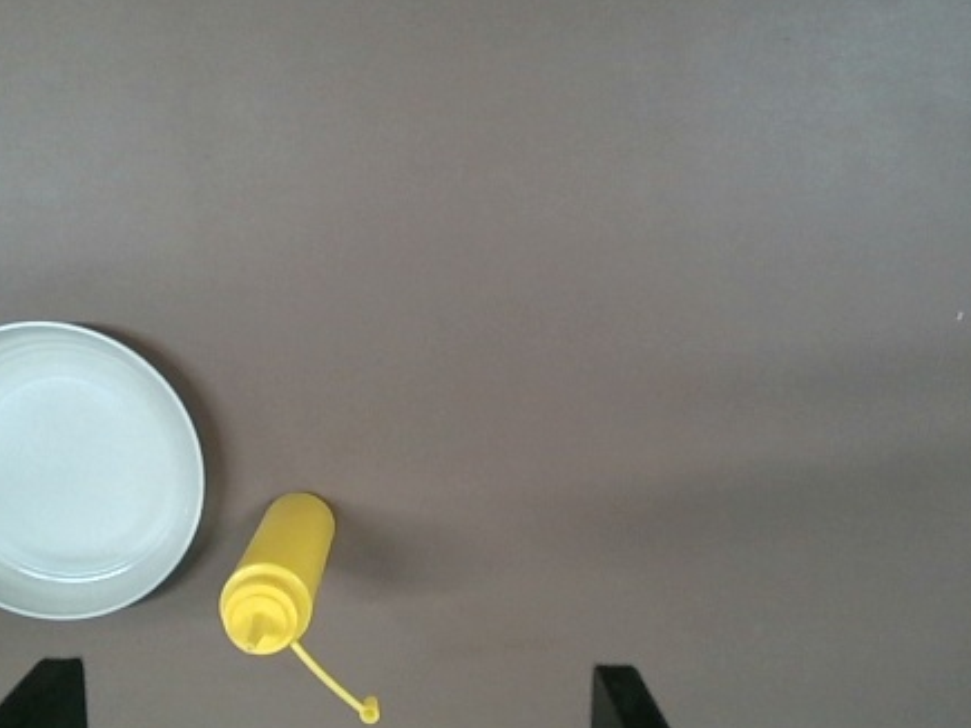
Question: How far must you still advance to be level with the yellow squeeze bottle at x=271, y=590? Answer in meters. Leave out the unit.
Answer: 0.26

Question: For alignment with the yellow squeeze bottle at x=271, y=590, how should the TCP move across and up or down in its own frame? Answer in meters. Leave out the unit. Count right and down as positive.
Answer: (-0.05, 0.08)

